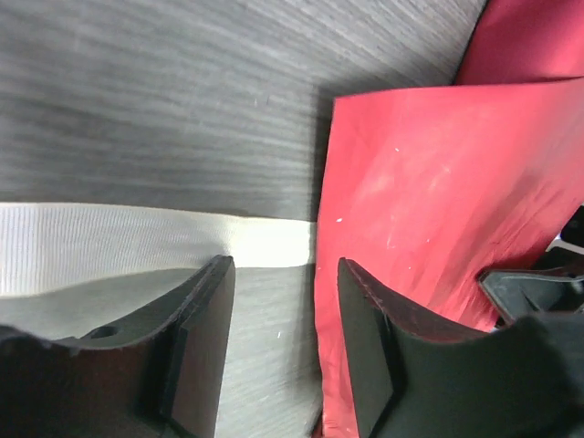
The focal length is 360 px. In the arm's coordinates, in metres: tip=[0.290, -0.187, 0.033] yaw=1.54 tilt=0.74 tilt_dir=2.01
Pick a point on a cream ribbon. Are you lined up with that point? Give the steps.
Cream ribbon: pixel (128, 239)
Going straight down, the gripper lands at: (257, 243)
Offset right in the picture ≈ -0.052 m
Offset up in the picture ≈ 0.025 m
Picture right, in the arm's axes = (cos(yaw), sin(yaw)) = (cos(1.54), sin(1.54)) = (0.031, 1.000)
Picture up, in the arm's axes = (-sin(yaw), cos(yaw)) = (-1.000, 0.031)
Move = offset right × picture right + offset up × picture up = -0.052 × (0.031, 1.000) + 0.025 × (-1.000, 0.031) = (-0.027, -0.051) m
Goal = tip + move = (0.290, -0.187) + (-0.027, -0.051) = (0.263, -0.238) m
Distance to move = √((-0.027)² + (-0.051)²) = 0.058 m
Lined up (within 0.02 m)? 0.058 ≥ 0.02, so no
